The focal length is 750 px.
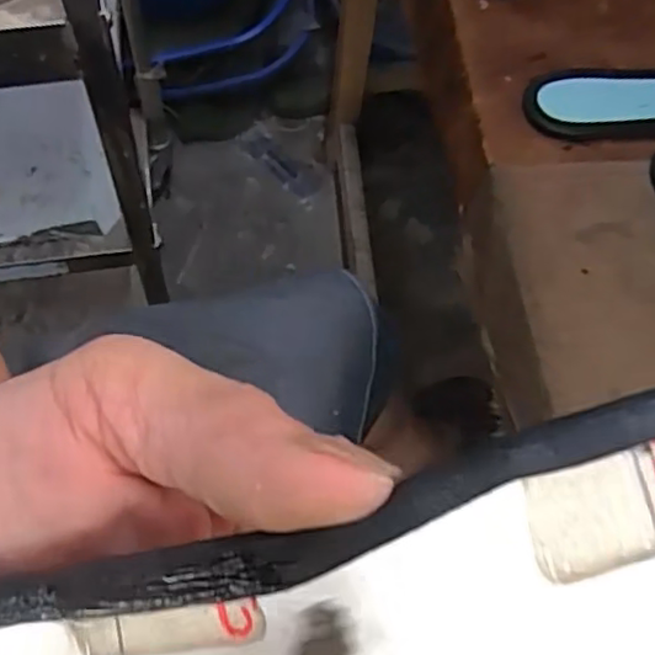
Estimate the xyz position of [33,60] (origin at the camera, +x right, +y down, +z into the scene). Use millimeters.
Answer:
(-204, -185, 487)

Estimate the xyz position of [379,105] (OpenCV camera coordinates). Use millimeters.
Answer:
(80, -371, 1233)

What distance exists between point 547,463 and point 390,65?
1.150 m

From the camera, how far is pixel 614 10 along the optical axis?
21.16 inches

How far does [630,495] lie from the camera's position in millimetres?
109

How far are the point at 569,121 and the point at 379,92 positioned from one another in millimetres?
774

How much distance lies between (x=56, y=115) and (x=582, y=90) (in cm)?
53.7

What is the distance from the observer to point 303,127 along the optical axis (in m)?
1.374

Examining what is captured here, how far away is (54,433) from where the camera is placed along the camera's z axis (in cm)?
13.1

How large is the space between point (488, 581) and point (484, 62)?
0.463 metres

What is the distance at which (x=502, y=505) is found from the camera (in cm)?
11.1

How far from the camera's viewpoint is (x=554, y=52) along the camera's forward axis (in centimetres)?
52.1

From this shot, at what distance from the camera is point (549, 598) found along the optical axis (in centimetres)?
10.9

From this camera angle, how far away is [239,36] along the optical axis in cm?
109.6

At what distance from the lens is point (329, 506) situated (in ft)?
0.361

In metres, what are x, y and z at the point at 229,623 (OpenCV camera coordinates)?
(-0.016, 0.047, 0.121)
